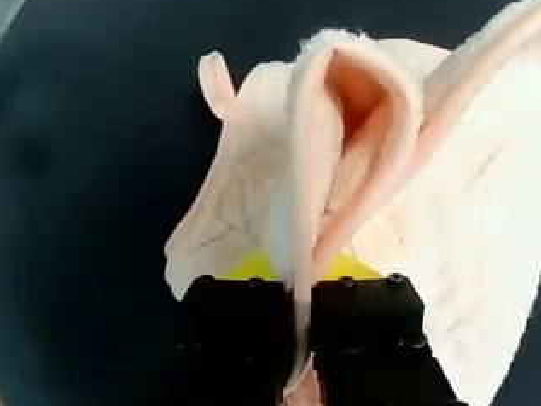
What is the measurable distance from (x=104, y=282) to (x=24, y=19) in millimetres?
393

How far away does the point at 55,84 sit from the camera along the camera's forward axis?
0.32 meters

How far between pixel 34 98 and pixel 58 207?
0.14 meters

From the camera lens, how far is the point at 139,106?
27.5cm

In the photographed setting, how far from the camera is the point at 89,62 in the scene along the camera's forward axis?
30.6 cm

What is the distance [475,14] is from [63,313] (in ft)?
1.36

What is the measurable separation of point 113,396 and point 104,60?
0.30m

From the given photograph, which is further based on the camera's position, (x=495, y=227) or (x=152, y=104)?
(x=152, y=104)

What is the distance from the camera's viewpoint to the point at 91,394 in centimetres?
26.3

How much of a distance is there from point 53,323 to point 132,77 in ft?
0.79

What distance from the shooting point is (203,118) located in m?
0.26

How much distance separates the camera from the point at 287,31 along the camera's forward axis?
0.788 ft

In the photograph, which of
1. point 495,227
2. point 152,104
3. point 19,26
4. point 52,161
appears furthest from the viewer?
point 19,26

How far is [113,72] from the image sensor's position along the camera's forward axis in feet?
0.96

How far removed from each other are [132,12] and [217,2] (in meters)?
0.10

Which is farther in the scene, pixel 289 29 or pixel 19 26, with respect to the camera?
pixel 19 26

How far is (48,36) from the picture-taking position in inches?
13.45

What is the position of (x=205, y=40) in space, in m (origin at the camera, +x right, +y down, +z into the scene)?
(-0.054, -0.127, 0.262)

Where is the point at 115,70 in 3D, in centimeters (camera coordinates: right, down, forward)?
(-14.5, -11.3, 29.1)

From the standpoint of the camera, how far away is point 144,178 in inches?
10.43

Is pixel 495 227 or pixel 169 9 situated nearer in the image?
pixel 495 227

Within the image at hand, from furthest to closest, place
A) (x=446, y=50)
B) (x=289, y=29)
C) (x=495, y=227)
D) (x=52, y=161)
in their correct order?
1. (x=52, y=161)
2. (x=289, y=29)
3. (x=446, y=50)
4. (x=495, y=227)

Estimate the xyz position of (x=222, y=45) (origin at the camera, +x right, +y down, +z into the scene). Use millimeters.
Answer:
(-39, -120, 256)
